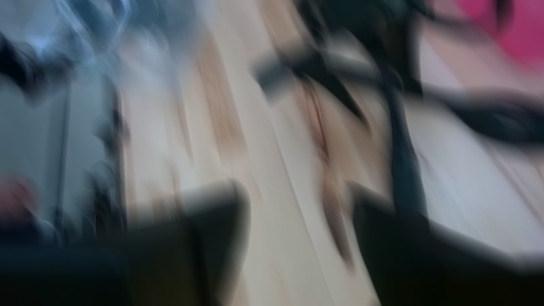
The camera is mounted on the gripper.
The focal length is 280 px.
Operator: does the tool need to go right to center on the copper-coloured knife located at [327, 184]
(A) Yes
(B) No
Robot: A
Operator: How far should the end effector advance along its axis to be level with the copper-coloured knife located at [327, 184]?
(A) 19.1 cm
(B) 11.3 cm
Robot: A
